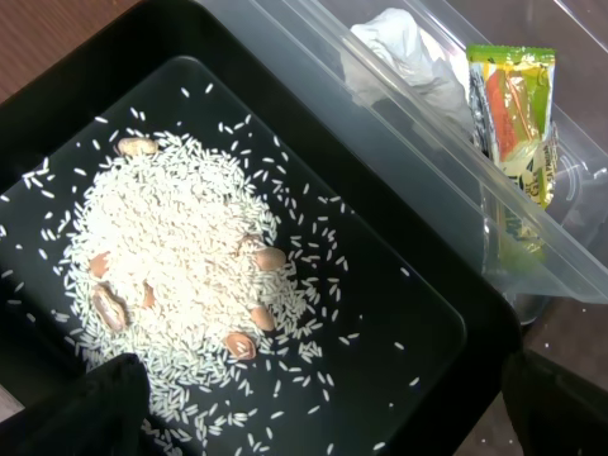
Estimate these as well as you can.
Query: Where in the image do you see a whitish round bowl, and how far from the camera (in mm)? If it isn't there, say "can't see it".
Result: can't see it
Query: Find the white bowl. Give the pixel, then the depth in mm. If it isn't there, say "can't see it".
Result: can't see it
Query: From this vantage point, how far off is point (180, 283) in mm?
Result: In this image, the depth of point (180, 283) is roughly 226 millimeters.
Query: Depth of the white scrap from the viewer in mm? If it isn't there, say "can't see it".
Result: The white scrap appears at a camera distance of 231 millimeters.
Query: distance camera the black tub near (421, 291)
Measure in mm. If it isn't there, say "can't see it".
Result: The distance from the camera to the black tub near (421, 291) is 246 millimeters.
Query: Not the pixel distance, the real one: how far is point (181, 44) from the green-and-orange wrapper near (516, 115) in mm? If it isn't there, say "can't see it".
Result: As the crow flies, point (181, 44) to the green-and-orange wrapper near (516, 115) is 203 millimeters.
